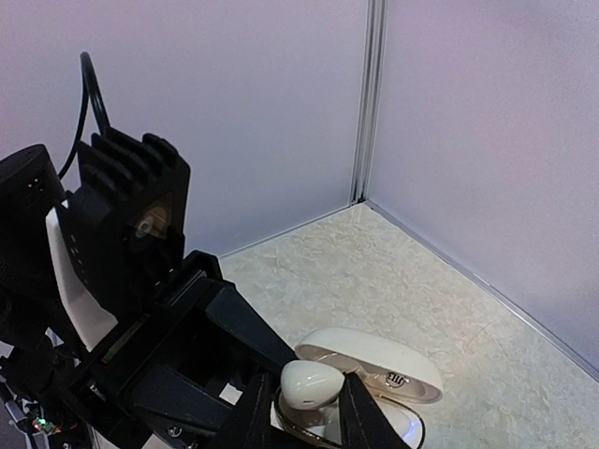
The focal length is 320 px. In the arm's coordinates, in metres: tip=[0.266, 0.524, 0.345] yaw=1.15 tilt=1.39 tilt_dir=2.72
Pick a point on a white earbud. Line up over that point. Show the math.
White earbud: pixel (311, 383)
Going straight down, the gripper lands at: (304, 387)
Gap right in the picture: about 0.003 m
Gap up in the picture: about -0.001 m
Picture right, in the arm's axes = (cos(yaw), sin(yaw)) = (cos(1.15), sin(1.15)) = (0.408, 0.913)
Picture up, in the arm's axes = (-sin(yaw), cos(yaw)) = (-0.913, 0.408)
Move = gap right * picture right + gap up * picture up = 0.003 * (0.408, 0.913) + (-0.001) * (-0.913, 0.408) = (0.002, 0.002) m
New position = tip + move = (0.266, 0.524) + (0.002, 0.002) = (0.268, 0.526) m
Length of the move = sqrt(0.002^2 + 0.002^2) = 0.003 m
Already lined up (within 0.02 m)? 0.003 < 0.02, so yes
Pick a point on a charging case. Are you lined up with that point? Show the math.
Charging case: pixel (396, 373)
Going straight down, the gripper lands at: (304, 387)
Gap right in the picture: about 0.029 m
Gap up in the picture: about 0.000 m
Picture right, in the arm's axes = (cos(yaw), sin(yaw)) = (cos(1.15), sin(1.15)) = (0.408, 0.913)
Picture up, in the arm's axes = (-sin(yaw), cos(yaw)) = (-0.913, 0.408)
Move = gap right * picture right + gap up * picture up = 0.029 * (0.408, 0.913) + 0.000 * (-0.913, 0.408) = (0.012, 0.026) m
New position = tip + move = (0.266, 0.524) + (0.012, 0.026) = (0.278, 0.550) m
Length of the move = sqrt(0.012^2 + 0.026^2) = 0.029 m
Lined up (within 0.02 m)? 0.029 >= 0.02, so no
